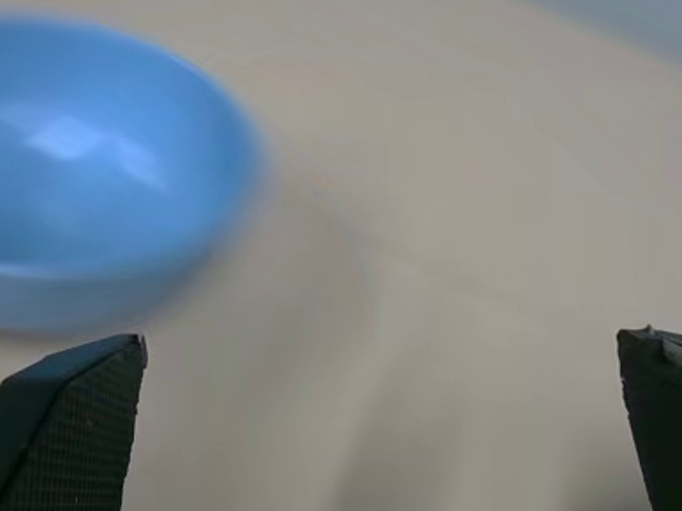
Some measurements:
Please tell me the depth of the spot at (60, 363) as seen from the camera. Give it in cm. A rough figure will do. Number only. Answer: 8
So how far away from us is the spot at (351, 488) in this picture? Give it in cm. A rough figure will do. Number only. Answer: 23
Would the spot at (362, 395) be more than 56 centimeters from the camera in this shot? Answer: No
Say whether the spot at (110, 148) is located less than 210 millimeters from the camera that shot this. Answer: No
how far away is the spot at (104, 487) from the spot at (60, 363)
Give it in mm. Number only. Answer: 16
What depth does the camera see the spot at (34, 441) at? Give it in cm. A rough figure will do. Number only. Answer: 7
